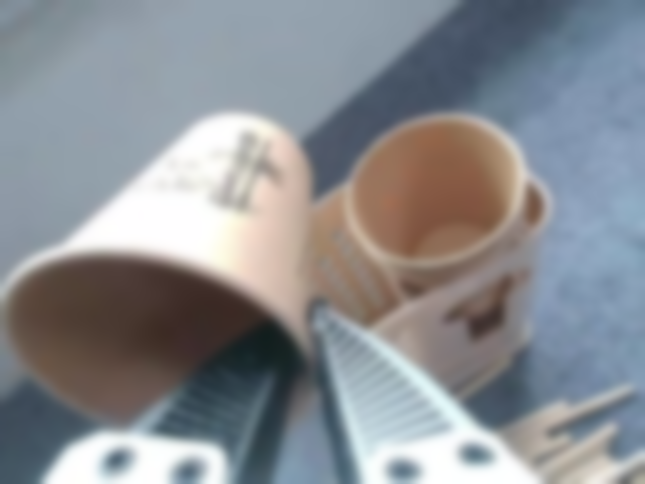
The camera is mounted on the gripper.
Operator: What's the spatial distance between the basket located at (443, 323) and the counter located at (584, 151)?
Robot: 23.8 cm.
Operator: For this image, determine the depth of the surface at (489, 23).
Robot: 48.3 cm.
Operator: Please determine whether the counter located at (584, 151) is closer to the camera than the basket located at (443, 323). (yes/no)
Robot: No.
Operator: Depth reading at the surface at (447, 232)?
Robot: 26.3 cm.
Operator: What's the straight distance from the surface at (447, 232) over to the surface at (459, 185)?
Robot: 3.4 cm.
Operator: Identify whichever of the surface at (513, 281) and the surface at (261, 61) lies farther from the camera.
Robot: The surface at (261, 61).
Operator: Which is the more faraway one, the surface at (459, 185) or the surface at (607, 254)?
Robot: The surface at (607, 254).
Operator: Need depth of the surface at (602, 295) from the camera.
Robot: 31.7 cm.
